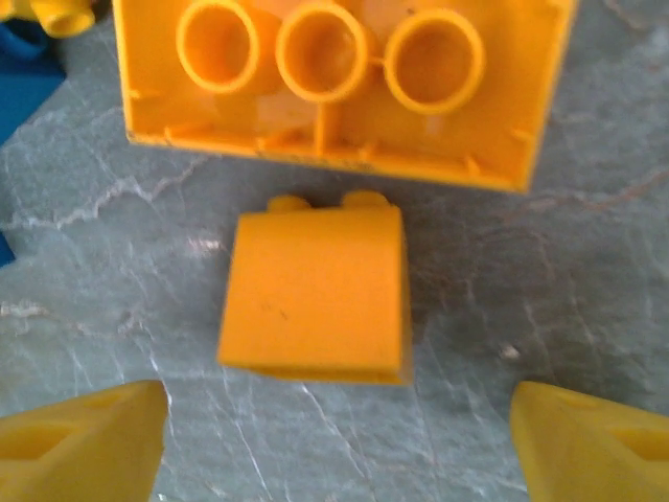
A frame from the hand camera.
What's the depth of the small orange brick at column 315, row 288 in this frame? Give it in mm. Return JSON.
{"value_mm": 71}
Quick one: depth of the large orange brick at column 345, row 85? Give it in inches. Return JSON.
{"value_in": 2.3}
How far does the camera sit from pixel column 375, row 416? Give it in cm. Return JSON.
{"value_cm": 10.5}
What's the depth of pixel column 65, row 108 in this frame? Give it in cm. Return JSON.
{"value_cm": 9.4}
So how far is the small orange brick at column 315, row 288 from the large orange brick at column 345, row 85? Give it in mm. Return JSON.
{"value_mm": 33}
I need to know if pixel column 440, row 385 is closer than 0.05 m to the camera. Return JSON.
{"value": false}
